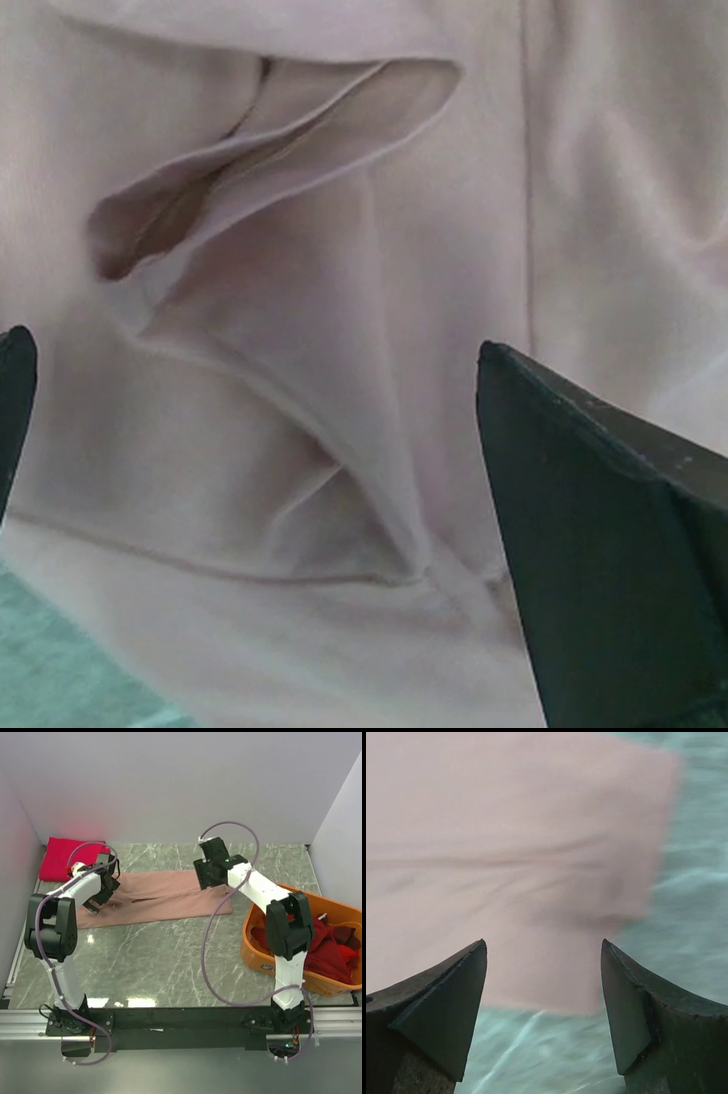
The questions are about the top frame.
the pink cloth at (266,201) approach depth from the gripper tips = 2.4 cm
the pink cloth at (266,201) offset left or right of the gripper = right 0.2 cm
